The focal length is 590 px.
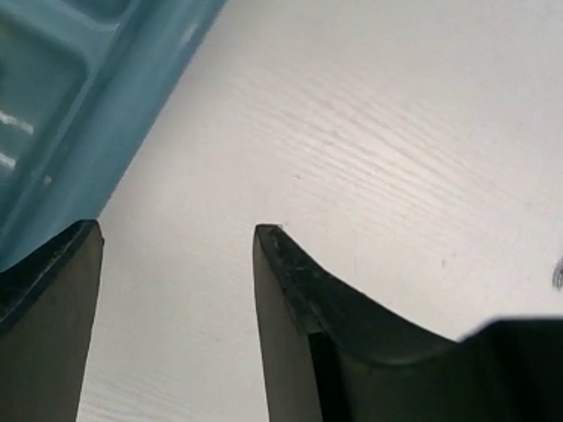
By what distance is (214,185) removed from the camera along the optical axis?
31.0cm

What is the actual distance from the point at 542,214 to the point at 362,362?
34.1 centimetres

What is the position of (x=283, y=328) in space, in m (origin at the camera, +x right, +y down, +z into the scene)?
(0.000, 0.020, 0.101)

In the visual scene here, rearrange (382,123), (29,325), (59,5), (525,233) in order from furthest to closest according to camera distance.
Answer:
(525,233)
(382,123)
(59,5)
(29,325)

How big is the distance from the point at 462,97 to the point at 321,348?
11.33 inches

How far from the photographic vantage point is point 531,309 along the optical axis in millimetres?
391

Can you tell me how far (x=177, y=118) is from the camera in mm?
295

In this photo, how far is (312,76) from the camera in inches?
12.16

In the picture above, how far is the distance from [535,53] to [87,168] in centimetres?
26.1

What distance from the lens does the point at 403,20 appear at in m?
0.314

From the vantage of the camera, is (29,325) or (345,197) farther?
(345,197)

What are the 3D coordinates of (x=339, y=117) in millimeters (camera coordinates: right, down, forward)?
(30, -50, 320)

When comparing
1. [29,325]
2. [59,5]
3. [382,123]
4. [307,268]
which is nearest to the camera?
[29,325]

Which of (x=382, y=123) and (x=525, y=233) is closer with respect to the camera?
(x=382, y=123)

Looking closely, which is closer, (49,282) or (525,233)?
(49,282)

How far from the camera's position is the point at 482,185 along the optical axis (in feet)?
1.167

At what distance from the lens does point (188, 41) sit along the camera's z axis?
0.653 feet

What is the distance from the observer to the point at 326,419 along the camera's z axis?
7.1 centimetres

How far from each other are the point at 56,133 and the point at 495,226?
0.257m

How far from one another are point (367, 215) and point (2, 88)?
0.203 m

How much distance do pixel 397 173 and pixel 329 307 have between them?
254mm

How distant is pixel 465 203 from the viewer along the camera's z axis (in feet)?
1.168

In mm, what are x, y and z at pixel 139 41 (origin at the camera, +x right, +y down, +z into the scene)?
(-49, -59, 199)
